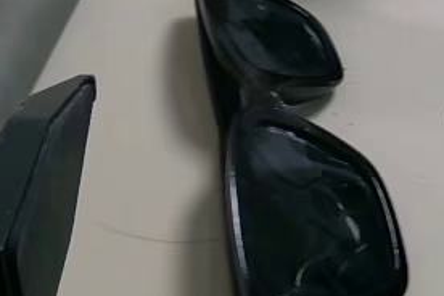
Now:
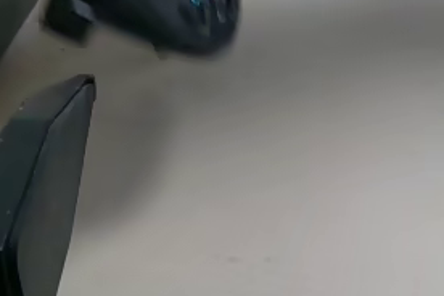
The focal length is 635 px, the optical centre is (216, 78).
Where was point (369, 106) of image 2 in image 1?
[441, 198]
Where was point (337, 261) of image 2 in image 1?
out of view
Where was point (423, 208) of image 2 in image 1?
out of view
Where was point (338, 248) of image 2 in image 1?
out of view
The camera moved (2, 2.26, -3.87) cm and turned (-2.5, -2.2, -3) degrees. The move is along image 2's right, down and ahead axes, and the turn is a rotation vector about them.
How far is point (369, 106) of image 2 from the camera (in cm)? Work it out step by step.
Match in image 1: (441, 198)
Lens distortion: small
Without the rotation = (441, 198) rotated by (2.5, 2.2, 3) degrees = (461, 183)
Shift in x = 461 − 369 = 92 px
Pixels from centre = 461 − 216 = 245 px
Depth = (focal length × move right − pixels from centre × move ahead) ÷ shift = (635 × 2 − 245 × (-3.87)) ÷ 92 = (1270 − (-948.15)) ÷ 92 = 2218.15 ÷ 92 = 24.1 cm
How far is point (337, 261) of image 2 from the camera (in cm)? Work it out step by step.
Match in image 1: out of view, so can't triangulate
Depth by eye ≈ 19.4 cm
